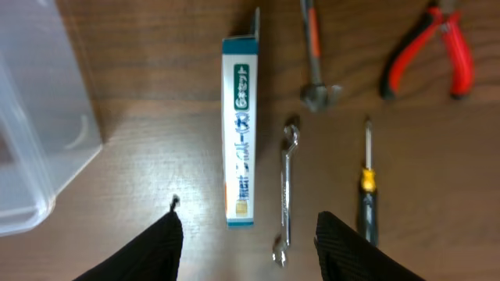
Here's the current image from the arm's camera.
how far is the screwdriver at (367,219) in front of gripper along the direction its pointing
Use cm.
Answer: Approximately 13.8 centimeters.
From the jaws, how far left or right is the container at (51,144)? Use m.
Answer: Left: 0.185 meters.
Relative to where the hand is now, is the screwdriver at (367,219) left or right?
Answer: Right.
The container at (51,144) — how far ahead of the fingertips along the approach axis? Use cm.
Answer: Approximately 13.9 centimeters.
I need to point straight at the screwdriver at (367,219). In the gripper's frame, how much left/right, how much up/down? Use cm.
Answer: Right: 12.7 centimeters / down: 11.9 centimeters.
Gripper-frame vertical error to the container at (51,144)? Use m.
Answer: Down: 0.030 meters.
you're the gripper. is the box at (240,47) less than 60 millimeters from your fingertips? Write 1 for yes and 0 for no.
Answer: 0
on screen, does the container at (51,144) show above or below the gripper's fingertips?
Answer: Above.
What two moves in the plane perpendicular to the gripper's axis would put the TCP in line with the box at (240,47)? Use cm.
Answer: Left: 0.5 centimeters / up: 5.9 centimeters.
